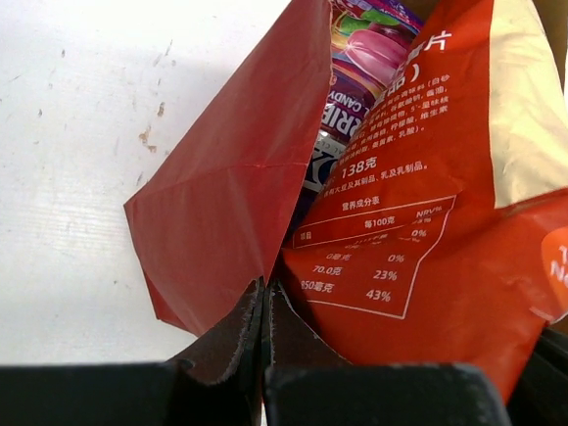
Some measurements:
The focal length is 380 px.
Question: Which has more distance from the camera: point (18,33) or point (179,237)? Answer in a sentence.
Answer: Point (18,33) is more distant.

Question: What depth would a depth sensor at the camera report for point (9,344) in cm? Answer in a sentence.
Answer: It's about 32.5 centimeters away.

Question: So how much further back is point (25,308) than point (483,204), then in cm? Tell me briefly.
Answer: by 21.0 centimeters

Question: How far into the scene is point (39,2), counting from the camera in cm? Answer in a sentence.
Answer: The camera is 36.4 centimeters from point (39,2).

